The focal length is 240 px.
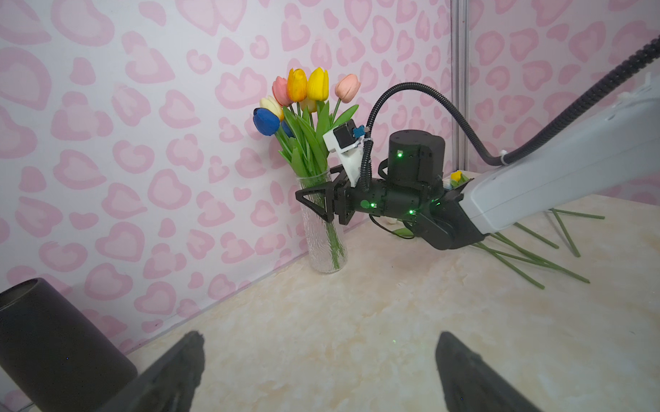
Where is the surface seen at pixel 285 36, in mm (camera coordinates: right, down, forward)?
(-91, -318, 483)

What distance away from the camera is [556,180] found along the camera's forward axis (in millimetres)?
234

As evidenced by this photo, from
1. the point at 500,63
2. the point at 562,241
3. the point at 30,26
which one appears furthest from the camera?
the point at 500,63

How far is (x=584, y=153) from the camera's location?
21.4cm

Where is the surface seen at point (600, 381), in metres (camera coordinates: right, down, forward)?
(0.288, 0.176, 0.275)

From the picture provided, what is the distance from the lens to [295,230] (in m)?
0.598

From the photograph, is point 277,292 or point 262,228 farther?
point 262,228

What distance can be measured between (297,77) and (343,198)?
0.185 metres

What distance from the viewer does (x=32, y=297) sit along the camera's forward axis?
11.06 inches

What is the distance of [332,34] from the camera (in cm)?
52.7

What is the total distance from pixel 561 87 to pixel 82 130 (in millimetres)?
943

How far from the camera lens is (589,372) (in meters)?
0.283

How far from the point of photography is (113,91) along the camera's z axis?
374mm

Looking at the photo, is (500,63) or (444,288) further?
(500,63)

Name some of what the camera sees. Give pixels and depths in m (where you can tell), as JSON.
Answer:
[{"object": "clear ribbed glass vase", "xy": [322, 238]}, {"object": "dark tapered container", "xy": [48, 342], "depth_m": 0.288}]

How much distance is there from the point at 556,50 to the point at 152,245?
92.6 centimetres

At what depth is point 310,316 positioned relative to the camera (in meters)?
0.428

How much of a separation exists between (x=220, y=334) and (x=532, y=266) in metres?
0.554
